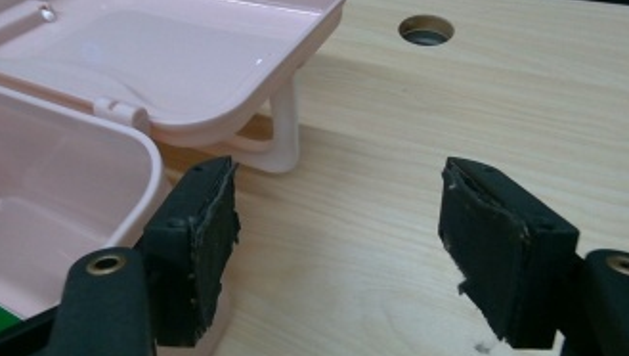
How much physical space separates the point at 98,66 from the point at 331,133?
6.33 inches

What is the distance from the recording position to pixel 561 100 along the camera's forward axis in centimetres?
31.4

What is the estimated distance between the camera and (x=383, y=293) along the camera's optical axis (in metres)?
0.235

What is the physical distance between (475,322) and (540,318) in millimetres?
163

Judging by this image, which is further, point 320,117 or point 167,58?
point 320,117

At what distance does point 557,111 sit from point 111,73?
0.303 metres

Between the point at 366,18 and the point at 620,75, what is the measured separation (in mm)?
215

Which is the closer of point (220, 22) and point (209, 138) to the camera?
point (209, 138)

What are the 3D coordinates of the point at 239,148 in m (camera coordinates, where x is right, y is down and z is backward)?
(-0.049, -0.020, -0.273)

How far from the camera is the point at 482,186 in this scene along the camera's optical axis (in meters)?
0.085

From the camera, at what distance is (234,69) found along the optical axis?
8.81 inches

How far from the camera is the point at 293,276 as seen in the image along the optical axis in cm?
24.5

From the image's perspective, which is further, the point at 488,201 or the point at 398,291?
the point at 398,291

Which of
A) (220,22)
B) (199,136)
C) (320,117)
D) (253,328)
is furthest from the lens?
(320,117)

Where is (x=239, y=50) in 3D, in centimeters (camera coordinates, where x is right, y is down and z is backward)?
(-4.4, -7.4, -23.8)

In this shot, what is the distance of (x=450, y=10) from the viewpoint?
1.295 ft

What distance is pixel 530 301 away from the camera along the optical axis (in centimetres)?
7.2

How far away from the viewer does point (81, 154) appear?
0.572 feet

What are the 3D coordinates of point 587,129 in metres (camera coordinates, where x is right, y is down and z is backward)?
(0.192, -0.034, -0.295)

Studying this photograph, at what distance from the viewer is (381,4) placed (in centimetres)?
40.9

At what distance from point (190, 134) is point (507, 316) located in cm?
12.4

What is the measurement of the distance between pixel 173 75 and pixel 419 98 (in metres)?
0.190

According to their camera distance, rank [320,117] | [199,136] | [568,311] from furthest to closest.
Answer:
[320,117], [199,136], [568,311]
